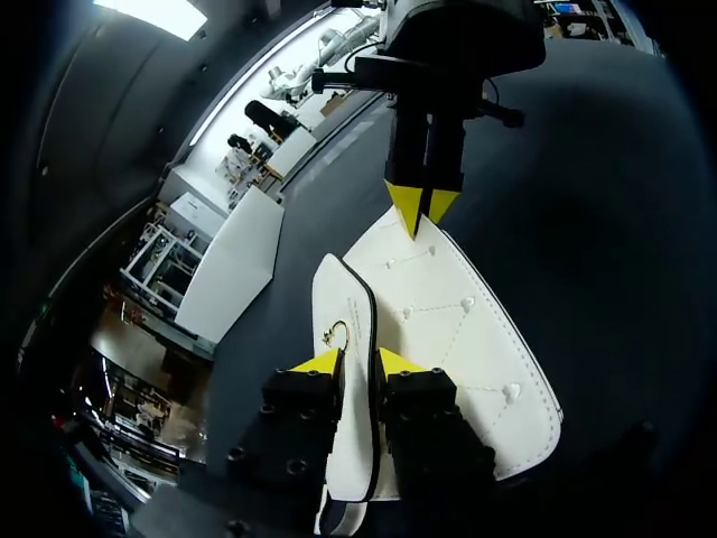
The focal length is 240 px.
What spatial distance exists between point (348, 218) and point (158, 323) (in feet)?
9.853

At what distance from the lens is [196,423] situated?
2.544m

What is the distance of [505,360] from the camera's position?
7.7cm

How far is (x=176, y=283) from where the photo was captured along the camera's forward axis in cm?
290.5

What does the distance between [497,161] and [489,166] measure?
13 millimetres

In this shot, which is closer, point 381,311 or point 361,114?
point 381,311

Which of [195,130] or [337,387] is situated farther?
[195,130]

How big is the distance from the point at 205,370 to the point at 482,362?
13.130 ft

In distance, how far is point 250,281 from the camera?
47.7 centimetres

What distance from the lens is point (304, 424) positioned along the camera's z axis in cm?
6.3

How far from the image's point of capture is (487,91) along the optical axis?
0.977ft

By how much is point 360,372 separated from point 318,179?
0.671m

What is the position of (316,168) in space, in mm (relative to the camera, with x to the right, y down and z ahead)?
(-155, -369, 826)

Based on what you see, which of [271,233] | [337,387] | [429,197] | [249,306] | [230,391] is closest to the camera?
[337,387]

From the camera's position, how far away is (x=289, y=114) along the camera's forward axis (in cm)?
411.4

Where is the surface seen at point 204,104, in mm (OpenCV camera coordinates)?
(-3430, -3631, 3514)

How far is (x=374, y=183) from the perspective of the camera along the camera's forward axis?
1.295 feet

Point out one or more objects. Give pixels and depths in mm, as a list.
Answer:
- gold clasp (331, 333): 164 mm
